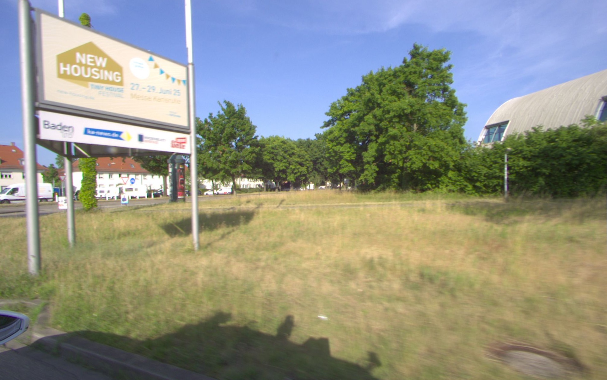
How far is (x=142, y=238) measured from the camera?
381 inches

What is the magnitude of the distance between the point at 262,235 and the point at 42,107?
632 cm

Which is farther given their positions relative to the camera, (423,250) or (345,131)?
(345,131)

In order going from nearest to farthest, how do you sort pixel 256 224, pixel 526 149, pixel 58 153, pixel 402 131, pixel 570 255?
pixel 570 255
pixel 58 153
pixel 256 224
pixel 526 149
pixel 402 131

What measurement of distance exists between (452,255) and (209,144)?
34.5 m

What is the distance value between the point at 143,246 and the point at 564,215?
48.1 feet

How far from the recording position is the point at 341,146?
116 feet

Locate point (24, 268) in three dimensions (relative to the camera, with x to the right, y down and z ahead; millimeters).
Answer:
(-4955, 1229, 5511)

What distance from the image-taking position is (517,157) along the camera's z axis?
71.5 ft

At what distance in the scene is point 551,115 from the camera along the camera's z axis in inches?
1610

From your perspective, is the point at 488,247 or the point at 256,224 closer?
the point at 488,247

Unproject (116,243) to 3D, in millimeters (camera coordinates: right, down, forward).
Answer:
(-4964, 1225, 8208)

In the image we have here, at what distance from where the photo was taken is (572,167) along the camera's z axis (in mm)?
20427

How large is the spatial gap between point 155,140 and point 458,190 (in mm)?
25373

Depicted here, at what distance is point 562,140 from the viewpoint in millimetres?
21430

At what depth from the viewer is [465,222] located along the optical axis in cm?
1149

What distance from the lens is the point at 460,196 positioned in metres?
24.2

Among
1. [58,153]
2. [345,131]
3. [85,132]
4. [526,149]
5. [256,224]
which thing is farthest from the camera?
[345,131]

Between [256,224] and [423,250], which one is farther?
[256,224]

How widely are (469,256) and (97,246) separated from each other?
885 centimetres

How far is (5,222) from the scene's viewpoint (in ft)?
43.4

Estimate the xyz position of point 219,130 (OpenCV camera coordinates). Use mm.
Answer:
(-9832, -7238, 36073)

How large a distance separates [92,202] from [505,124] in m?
54.4
